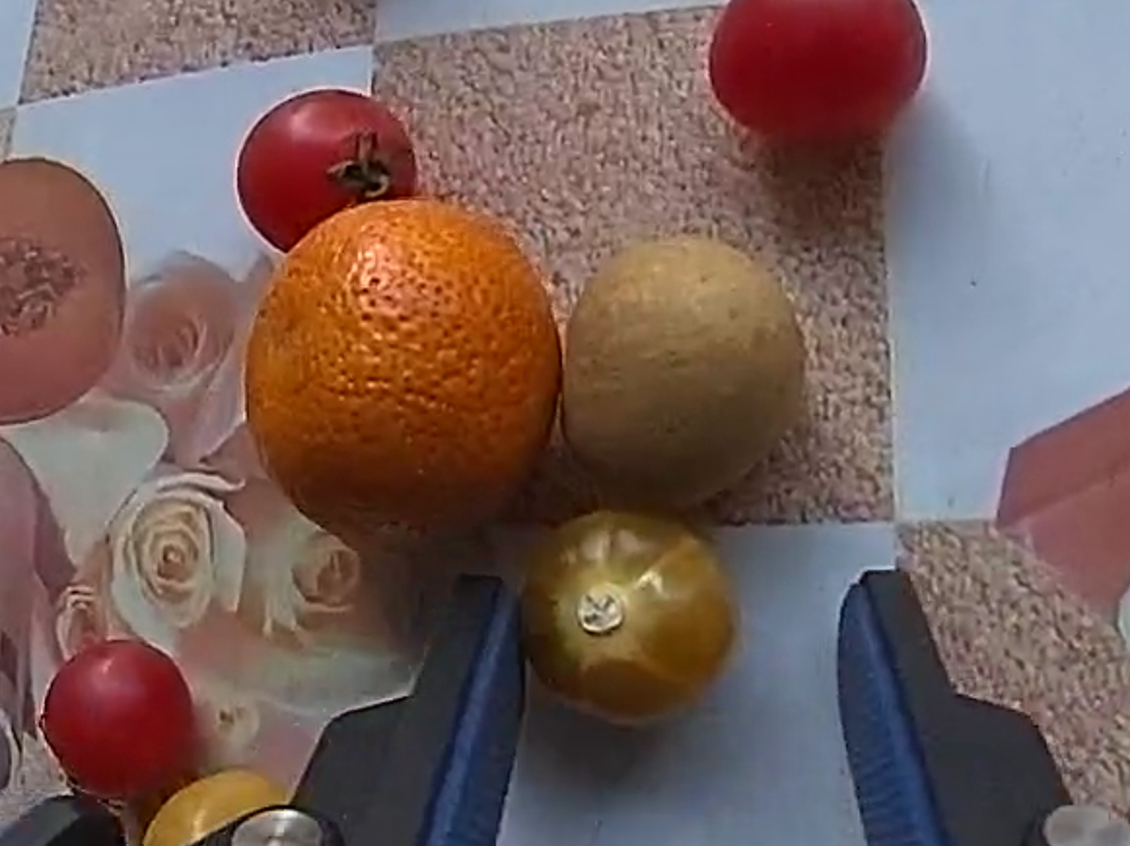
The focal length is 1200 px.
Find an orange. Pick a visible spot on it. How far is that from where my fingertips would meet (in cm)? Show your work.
Where the fingertips would meet: pixel (684, 643), depth ≈ 12.9 cm
Orange: pixel (407, 358), depth ≈ 11.1 cm
Ahead = object depth - fingertip depth = 11.1 - 12.9 = -1.8 cm
Right of the fingertips ≈ -2.6 cm
Down from the fingertips ≈ -3.2 cm
Straight-line distance = √(ahead² + right² + down²) = √((-1.8)² + (-2.6)² + (-3.2)²) = 4.5 cm
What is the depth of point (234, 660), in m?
0.142
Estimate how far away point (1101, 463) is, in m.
0.126
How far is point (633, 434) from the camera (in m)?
0.116
